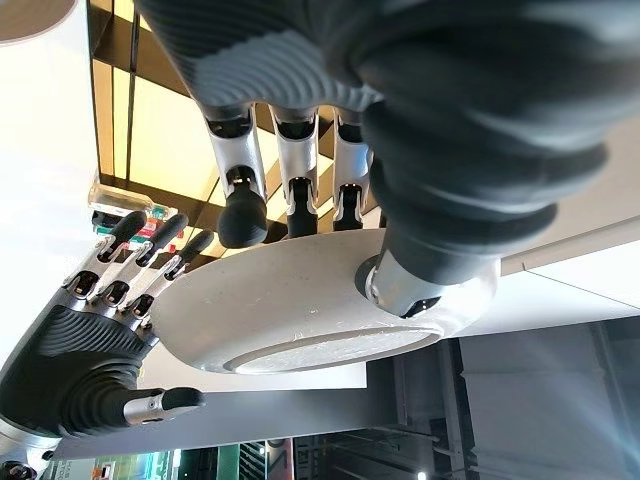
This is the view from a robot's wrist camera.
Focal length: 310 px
Pixel x=260, y=36 vs pixel x=270, y=346: is the first one farther from the camera?
Answer:
no
Please determine how far apart pixel x=436, y=168 and pixel x=489, y=236 are.
Answer:
19 mm
Compute the depth of pixel x=436, y=168 in camera coordinates.
Answer:
58 mm
what is distance of pixel x=491, y=40 to the camera
Answer:
44 mm
Looking at this photo, what's the depth of pixel x=193, y=16?
Answer:
62 mm
How far is pixel x=491, y=40 away from pixel x=193, y=16?
Answer:
54 mm
At what distance from the camera does pixel x=142, y=298 appear?
Answer:
256 mm
Calculate the distance from pixel x=260, y=36 to pixel x=270, y=346.
Answer:
106 mm
